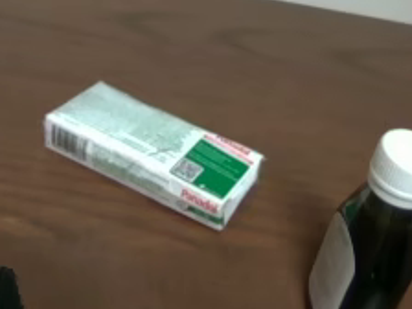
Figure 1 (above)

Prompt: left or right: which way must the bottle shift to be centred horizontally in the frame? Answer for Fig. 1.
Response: Left.

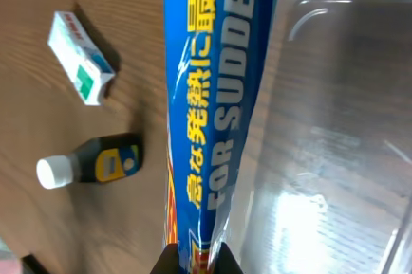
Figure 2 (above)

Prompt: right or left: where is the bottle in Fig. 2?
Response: Left.

